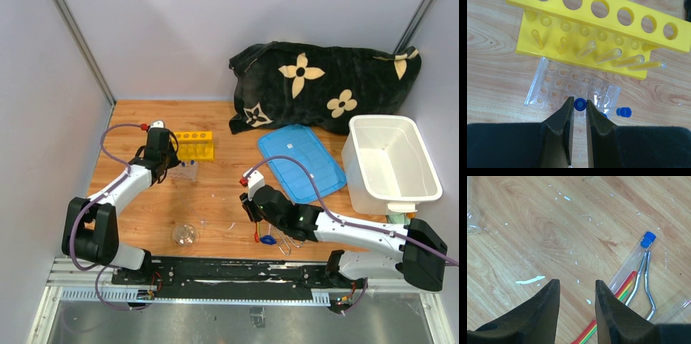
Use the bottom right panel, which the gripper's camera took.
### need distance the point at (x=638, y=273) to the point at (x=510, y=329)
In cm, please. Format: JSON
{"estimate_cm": 20.8}

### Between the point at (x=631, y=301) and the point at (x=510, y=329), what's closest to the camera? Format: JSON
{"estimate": "point at (x=510, y=329)"}

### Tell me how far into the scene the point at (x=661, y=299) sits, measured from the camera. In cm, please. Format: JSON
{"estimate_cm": 25.9}

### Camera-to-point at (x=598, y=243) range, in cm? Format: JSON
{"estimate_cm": 26.8}

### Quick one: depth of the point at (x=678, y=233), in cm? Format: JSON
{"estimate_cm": 26.7}

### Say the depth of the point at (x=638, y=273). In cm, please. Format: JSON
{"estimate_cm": 25.9}

